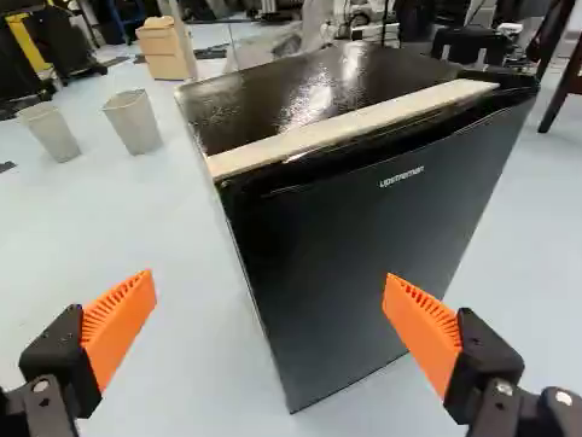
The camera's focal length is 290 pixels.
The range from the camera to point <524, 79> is 417 mm.
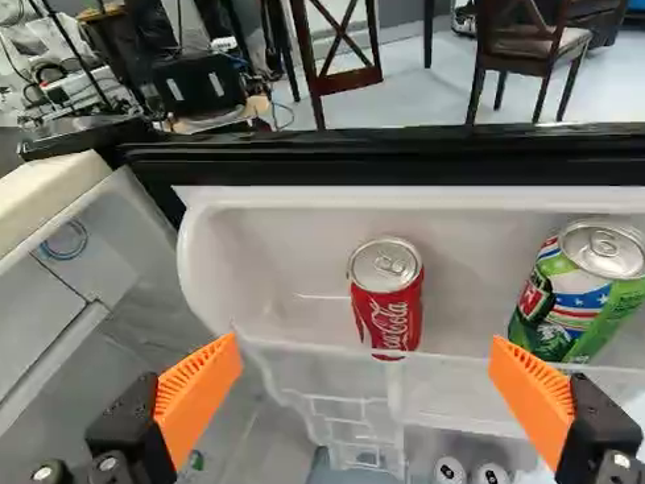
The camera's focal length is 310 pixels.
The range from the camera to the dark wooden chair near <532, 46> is 1354 mm.
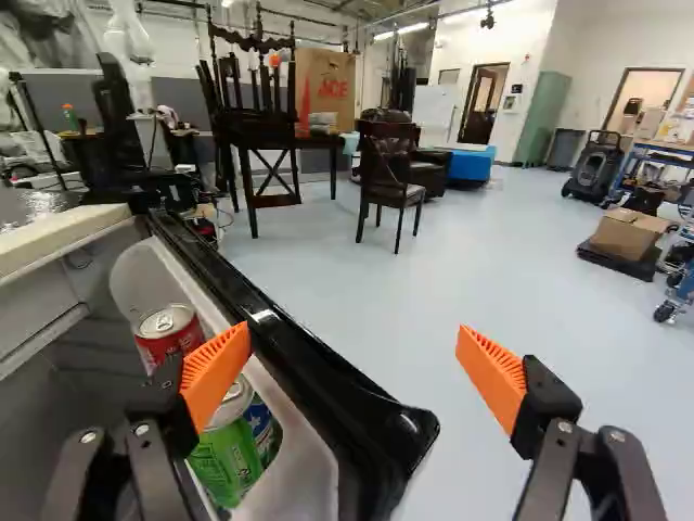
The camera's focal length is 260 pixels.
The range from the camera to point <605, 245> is 2157 mm.
